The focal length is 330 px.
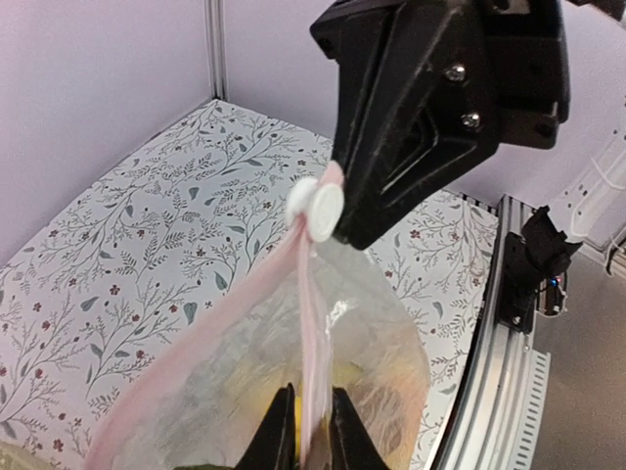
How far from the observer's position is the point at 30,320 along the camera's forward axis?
0.366m

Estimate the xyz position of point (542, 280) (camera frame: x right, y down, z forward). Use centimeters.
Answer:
(35.3, 7.6, 42.0)

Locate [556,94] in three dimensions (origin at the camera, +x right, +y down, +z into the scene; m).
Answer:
(0.086, -0.047, 0.088)

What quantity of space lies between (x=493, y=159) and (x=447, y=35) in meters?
0.622

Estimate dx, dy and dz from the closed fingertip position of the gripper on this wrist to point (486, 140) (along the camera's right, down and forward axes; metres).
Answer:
(0.066, -0.085, 0.016)

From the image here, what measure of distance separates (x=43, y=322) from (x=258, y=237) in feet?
1.194

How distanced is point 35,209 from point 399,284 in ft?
2.090

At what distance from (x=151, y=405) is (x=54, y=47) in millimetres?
548

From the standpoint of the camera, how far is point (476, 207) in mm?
594

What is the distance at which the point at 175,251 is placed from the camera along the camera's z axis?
474 mm

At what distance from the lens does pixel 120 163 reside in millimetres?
612

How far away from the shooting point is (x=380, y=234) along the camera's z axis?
0.339 ft

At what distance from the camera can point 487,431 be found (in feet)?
1.091

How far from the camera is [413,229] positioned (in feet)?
1.771

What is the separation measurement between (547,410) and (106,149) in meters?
0.886

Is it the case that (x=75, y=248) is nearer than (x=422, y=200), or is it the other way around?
(x=422, y=200)

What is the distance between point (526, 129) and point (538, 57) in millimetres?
30

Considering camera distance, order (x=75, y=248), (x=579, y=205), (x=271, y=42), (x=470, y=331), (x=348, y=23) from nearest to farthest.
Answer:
(x=348, y=23), (x=579, y=205), (x=470, y=331), (x=75, y=248), (x=271, y=42)

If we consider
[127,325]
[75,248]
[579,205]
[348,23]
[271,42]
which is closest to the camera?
[348,23]

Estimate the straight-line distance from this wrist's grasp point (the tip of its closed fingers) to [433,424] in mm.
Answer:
343

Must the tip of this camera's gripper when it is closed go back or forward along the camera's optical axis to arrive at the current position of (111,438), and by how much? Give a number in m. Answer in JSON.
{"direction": "forward", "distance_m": 0.200}

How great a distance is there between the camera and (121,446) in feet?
0.955

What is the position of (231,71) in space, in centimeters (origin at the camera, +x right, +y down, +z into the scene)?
(-19.5, -39.2, 74.7)

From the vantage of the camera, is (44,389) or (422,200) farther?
(44,389)

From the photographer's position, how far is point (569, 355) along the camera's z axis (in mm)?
399

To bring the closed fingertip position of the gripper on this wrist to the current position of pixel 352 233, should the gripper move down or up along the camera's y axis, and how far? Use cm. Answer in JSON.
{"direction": "up", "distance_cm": 5.1}

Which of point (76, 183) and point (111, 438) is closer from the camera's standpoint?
point (111, 438)
